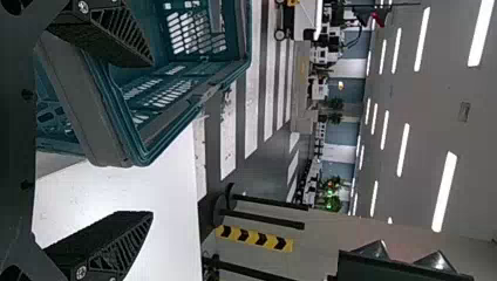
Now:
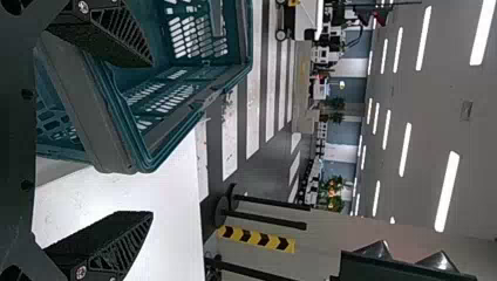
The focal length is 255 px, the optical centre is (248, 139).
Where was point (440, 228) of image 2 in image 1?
[437, 228]
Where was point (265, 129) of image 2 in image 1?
[264, 128]
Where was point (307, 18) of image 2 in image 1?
[306, 18]
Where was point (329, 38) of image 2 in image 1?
[328, 38]
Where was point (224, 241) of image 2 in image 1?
[222, 241]
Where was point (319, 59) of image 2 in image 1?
[318, 59]
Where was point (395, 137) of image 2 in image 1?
[393, 137]
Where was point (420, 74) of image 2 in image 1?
[418, 75]
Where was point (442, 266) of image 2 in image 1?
[439, 266]
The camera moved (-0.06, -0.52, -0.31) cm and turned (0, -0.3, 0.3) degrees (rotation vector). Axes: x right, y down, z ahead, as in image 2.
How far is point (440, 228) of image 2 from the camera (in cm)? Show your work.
Same point in image 1: (437, 228)
Lens distortion: small
Without the rotation = (437, 228) rotated by (0, 0.3, -0.3) degrees = (440, 227)
Parallax in y = 227 - 228 = -1 px, too small to triangulate
Estimated depth ≈ 361.3 cm
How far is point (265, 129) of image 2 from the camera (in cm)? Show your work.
Same point in image 1: (264, 128)
Lens distortion: small
Without the rotation = (264, 128) rotated by (0, 0.3, -0.3) degrees = (265, 128)
Parallax in y = 128 - 129 = -1 px, too small to triangulate
Estimated depth ≈ 406.5 cm
